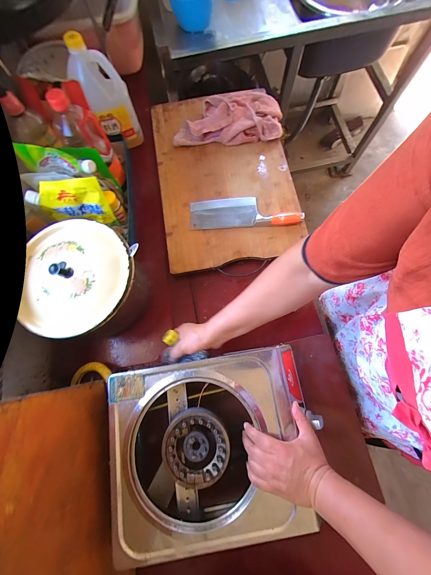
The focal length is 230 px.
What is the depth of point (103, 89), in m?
0.552
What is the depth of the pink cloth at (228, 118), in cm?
68.6
